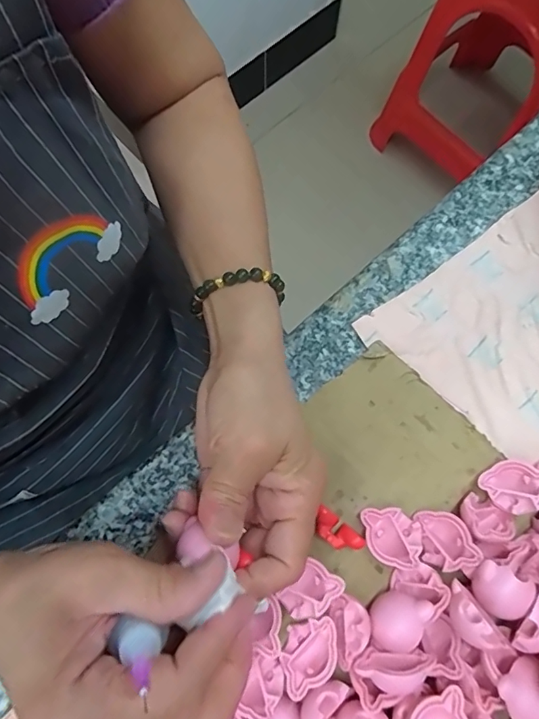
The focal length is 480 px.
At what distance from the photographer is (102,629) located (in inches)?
7.25

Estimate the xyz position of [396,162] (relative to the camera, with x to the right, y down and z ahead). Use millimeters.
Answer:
(336, -524, 1275)

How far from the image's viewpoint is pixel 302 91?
4.493 ft

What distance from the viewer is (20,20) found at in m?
0.172

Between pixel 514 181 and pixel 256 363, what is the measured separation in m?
0.247

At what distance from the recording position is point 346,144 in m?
1.350

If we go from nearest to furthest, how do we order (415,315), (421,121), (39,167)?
1. (39,167)
2. (415,315)
3. (421,121)

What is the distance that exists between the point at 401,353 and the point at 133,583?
19.6 centimetres

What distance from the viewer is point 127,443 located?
0.399 m

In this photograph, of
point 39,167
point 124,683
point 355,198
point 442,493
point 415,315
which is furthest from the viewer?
point 355,198

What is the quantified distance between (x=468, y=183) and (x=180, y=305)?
0.764ft

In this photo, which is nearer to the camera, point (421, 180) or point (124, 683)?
point (124, 683)

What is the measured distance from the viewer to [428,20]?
1082mm

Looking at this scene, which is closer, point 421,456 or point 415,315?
point 421,456

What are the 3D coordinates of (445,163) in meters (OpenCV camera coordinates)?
(0.425, -0.471, 1.156)

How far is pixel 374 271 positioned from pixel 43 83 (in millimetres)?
211

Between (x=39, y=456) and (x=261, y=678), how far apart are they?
213 mm

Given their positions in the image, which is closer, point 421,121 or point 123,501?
point 123,501

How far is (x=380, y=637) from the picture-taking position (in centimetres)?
23.8

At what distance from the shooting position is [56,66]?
0.193 meters

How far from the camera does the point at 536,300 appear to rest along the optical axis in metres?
0.313

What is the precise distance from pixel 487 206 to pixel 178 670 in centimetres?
33.1

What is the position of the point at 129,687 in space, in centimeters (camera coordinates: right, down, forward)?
(-4.9, 11.5, 16.9)
